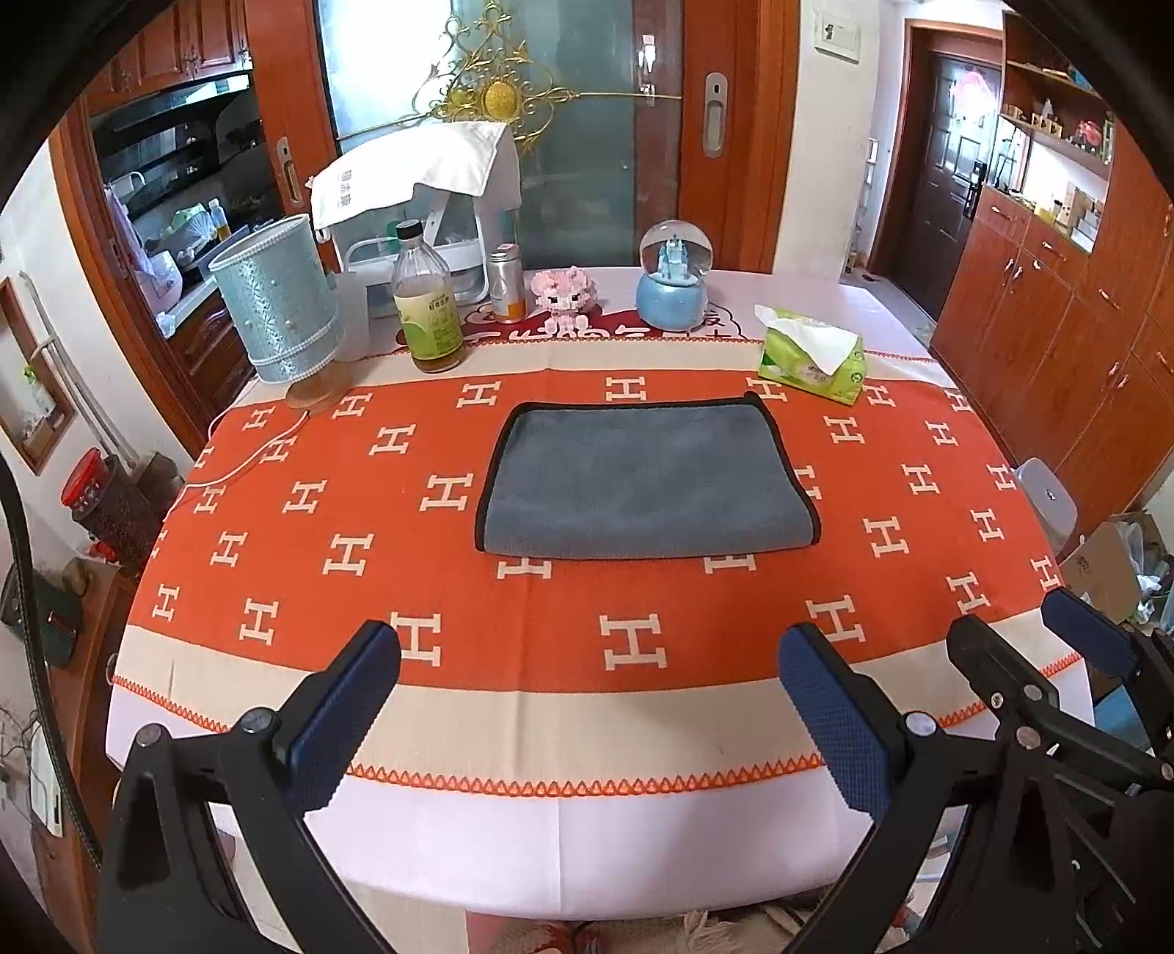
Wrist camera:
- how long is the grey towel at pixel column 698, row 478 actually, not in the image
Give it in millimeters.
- 294 mm
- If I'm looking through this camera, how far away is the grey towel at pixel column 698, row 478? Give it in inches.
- 16.1 in
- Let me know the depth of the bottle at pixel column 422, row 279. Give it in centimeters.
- 45.4 cm
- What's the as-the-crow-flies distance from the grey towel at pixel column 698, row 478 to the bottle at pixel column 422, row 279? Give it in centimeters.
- 37.6 cm
